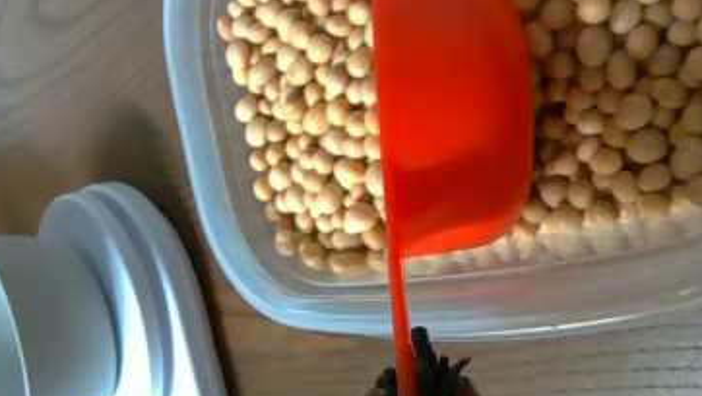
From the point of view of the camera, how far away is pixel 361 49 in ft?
0.502

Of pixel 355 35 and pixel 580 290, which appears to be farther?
pixel 355 35

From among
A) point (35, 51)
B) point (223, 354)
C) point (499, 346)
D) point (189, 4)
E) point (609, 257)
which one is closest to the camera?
point (609, 257)

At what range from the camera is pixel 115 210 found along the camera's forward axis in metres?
0.335

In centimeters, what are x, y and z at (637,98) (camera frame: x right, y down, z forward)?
(5.7, -2.0, 12.0)

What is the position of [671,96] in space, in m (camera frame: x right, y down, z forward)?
(0.061, -0.020, 0.115)

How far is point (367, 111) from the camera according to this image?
15.6cm

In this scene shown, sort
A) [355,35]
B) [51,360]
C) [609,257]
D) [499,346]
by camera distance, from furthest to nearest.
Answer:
[51,360] > [499,346] > [355,35] > [609,257]

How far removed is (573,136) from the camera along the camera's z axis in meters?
0.134

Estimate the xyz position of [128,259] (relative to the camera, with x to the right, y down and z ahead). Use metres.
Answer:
(-0.107, 0.030, 0.316)

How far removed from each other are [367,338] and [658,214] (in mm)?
151

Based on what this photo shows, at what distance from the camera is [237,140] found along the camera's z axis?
184 mm

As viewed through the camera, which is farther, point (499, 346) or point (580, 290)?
point (499, 346)

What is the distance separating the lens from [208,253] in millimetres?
328

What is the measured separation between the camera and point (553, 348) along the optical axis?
0.190 m

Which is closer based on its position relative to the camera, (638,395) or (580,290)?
(580,290)

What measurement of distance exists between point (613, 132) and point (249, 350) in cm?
23.2

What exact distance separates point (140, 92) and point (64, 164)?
12.7cm

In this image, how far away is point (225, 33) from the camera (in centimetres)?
18.1

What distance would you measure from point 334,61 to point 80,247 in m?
0.234

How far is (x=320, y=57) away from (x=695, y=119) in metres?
0.090

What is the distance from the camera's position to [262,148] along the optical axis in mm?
182

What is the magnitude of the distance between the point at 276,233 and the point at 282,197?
0.034 ft
